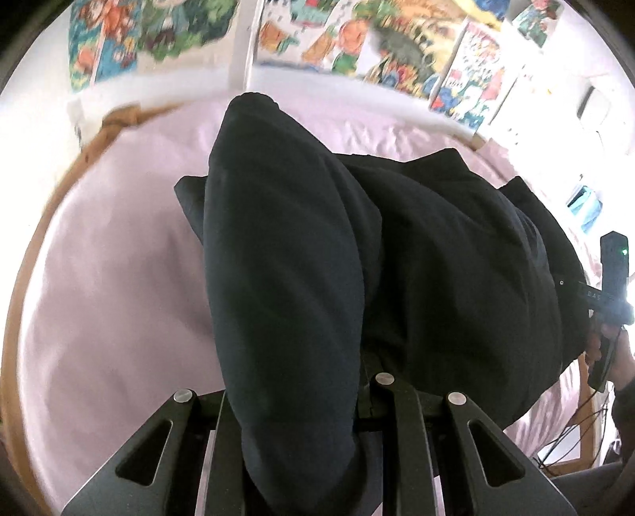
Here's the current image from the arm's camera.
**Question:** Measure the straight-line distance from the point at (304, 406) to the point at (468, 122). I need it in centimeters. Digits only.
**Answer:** 95.0

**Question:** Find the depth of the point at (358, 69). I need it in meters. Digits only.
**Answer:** 0.472

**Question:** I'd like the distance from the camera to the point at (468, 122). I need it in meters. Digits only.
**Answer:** 0.624

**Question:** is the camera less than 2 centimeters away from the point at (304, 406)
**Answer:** nope

